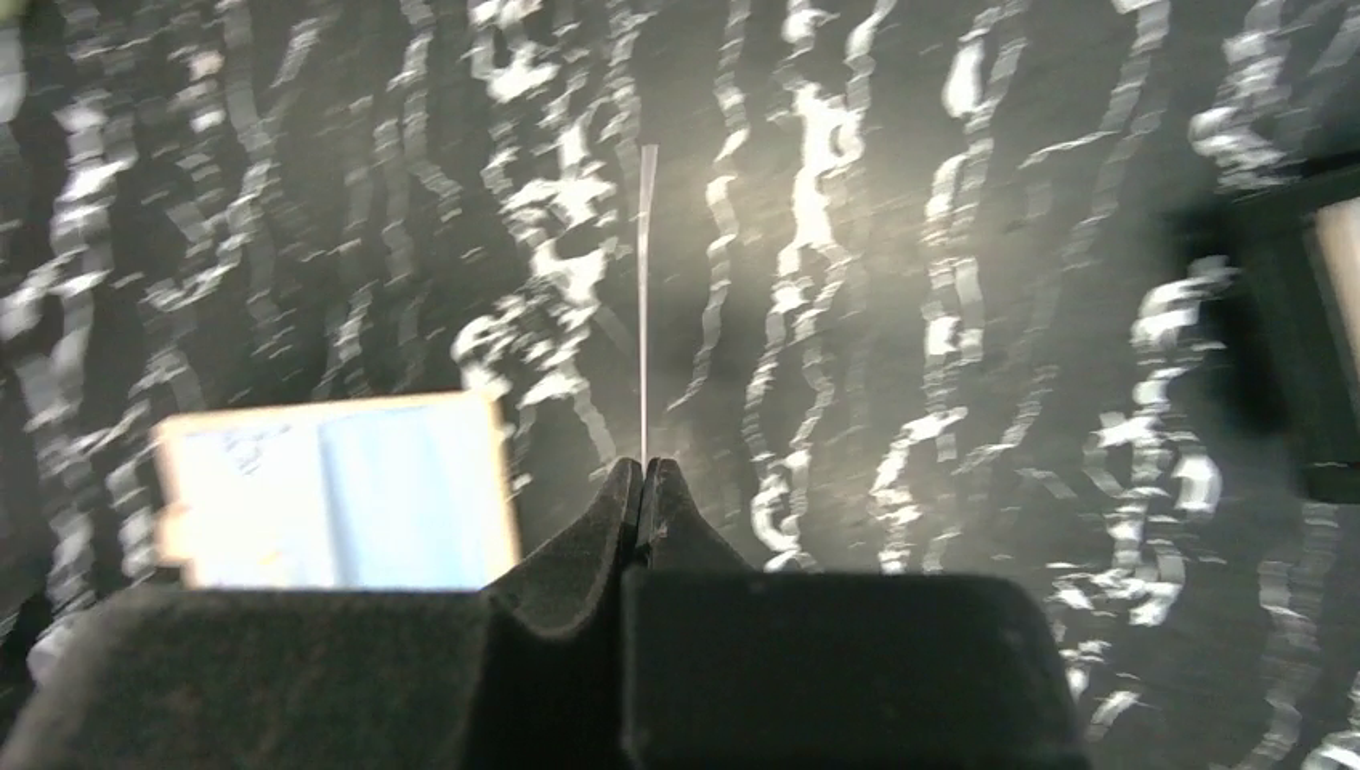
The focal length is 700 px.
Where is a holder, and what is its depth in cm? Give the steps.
Location: (337, 490)
Opposite edges: (162, 513), (508, 487)
Span in pixels = sqrt((508 - 162)^2 + (513 - 487)^2) = 347 px
Physical span ≈ 16.4 cm
Distance from the camera = focal length * physical span / span in pixels = 700 * 16.4 / 347 = 33.1 cm
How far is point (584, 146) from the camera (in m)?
0.289
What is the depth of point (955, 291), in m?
0.288
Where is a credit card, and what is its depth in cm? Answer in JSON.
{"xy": [645, 305], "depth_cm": 29.7}
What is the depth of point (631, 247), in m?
0.294
